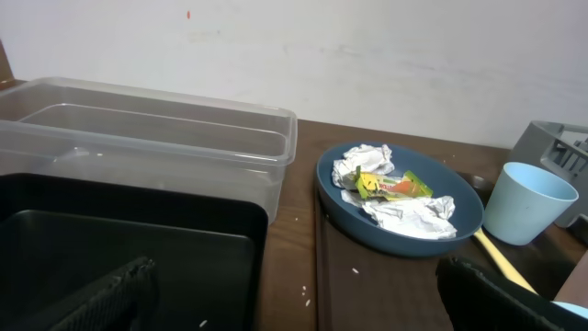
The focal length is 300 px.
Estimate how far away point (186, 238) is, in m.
0.310
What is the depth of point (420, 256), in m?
0.320
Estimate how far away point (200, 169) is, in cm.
29.0
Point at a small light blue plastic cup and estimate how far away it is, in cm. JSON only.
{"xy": [534, 196], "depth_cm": 32.7}
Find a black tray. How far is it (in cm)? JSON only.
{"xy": [80, 225], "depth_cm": 30.4}
